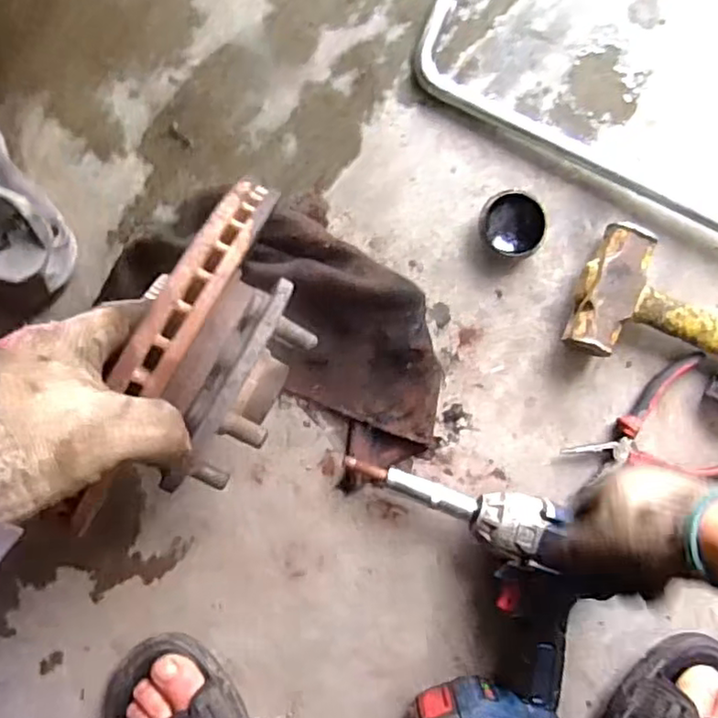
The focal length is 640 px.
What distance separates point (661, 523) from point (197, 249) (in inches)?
12.07

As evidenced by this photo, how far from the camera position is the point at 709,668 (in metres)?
0.514

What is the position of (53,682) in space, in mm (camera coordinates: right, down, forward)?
(-266, 285, 563)

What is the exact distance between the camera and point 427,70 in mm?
554

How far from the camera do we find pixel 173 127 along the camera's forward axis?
564 mm

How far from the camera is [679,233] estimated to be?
558 millimetres

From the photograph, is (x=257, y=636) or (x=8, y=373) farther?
(x=257, y=636)

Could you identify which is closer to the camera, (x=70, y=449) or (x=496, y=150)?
(x=70, y=449)

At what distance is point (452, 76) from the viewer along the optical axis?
22.06 inches

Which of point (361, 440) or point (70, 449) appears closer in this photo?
point (70, 449)

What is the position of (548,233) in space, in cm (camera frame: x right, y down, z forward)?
(16.9, -11.0, 56.1)

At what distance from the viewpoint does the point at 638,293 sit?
51.9 cm

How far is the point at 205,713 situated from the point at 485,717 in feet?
0.735

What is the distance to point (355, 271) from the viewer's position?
1.758 ft

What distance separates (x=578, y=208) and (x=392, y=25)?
0.225m

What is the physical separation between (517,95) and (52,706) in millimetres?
676

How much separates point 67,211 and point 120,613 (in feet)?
1.143

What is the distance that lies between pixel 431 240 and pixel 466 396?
0.140 metres

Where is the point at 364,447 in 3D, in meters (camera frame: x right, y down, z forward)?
(0.006, 0.079, 0.557)

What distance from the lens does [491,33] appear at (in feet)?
1.844

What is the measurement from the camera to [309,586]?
1.841ft
